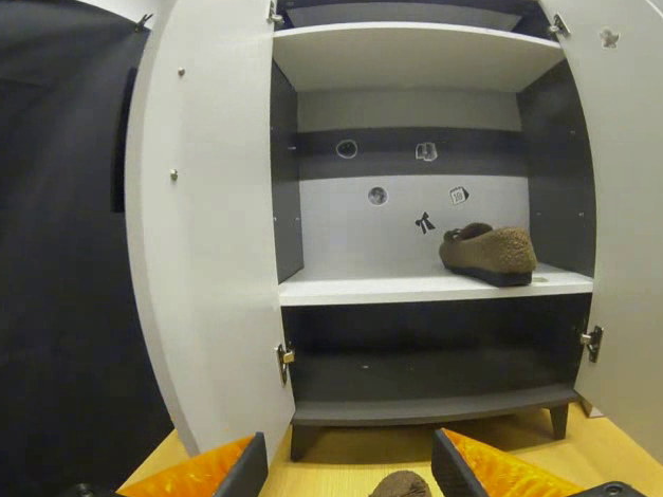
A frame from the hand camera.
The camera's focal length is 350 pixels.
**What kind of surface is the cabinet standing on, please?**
A yellowish, wood-like surface

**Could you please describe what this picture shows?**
A robot's gripper faces an open cabinet with white doors and a brown shoe on one of its shelves, while part of another brown object is visible at the bottom of the view.

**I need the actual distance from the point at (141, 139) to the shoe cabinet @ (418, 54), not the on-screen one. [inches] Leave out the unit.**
20.1

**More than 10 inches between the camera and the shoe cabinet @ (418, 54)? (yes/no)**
yes

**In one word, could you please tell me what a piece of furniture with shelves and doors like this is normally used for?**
Storage

